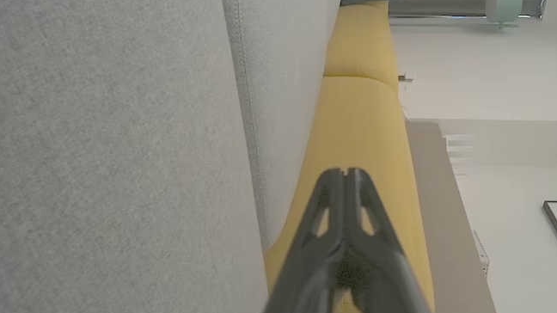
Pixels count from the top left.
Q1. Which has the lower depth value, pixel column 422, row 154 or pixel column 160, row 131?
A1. Pixel column 160, row 131, it seems.

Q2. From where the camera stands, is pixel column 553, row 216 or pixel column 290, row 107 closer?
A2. It's pixel column 290, row 107.

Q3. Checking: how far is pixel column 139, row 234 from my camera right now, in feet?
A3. I'd estimate 0.8 feet.

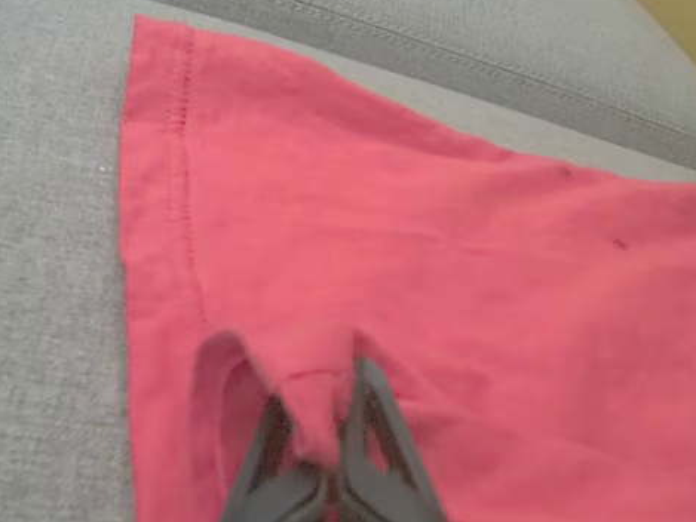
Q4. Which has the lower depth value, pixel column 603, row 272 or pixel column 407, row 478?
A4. Pixel column 407, row 478, it seems.

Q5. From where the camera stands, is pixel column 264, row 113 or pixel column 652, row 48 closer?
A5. It's pixel column 264, row 113.

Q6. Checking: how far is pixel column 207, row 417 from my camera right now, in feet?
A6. I'd estimate 0.4 feet.

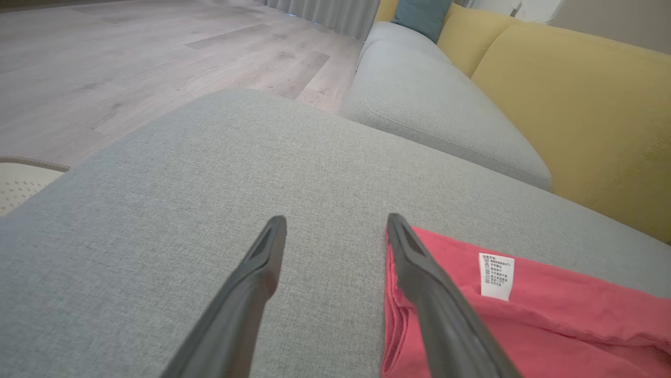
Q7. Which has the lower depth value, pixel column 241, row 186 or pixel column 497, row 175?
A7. Pixel column 241, row 186, it seems.

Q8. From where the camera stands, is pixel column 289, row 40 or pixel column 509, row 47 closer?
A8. It's pixel column 509, row 47.

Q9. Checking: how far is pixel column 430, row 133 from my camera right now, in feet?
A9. I'd estimate 2.0 feet.

